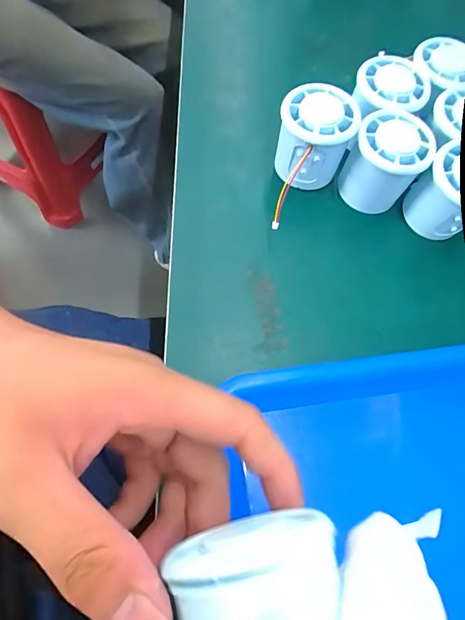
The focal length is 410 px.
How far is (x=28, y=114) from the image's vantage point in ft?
2.873

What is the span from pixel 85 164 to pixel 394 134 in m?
0.903

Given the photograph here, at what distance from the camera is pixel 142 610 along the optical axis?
0.117 metres

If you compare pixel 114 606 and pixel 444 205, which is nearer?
pixel 114 606

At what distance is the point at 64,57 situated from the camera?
66.6cm

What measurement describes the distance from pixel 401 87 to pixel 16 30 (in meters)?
0.627

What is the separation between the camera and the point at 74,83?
2.257 feet

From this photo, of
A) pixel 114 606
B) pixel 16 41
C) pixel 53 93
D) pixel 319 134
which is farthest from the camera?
pixel 53 93

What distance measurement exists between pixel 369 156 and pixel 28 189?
98.5cm

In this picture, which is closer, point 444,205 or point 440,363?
point 440,363

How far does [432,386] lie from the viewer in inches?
10.17

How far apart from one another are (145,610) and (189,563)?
0.017 m

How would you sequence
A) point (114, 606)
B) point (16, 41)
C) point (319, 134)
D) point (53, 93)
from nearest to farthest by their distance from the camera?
point (114, 606)
point (319, 134)
point (16, 41)
point (53, 93)

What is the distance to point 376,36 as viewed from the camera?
1.382ft

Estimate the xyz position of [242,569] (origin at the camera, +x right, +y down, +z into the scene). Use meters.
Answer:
(0.003, 0.078, 0.122)

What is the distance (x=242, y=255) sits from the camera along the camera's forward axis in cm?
30.4

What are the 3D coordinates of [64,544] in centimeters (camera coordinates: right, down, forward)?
(-5.0, 7.0, 12.1)

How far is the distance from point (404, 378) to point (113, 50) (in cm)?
75.0

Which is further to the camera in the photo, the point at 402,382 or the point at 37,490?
the point at 402,382

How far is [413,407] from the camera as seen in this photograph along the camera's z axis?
25.7 centimetres

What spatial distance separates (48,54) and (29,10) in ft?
0.283

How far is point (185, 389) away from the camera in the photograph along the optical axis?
0.509ft

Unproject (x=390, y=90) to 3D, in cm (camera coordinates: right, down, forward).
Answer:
(12.1, -16.8, 31.0)
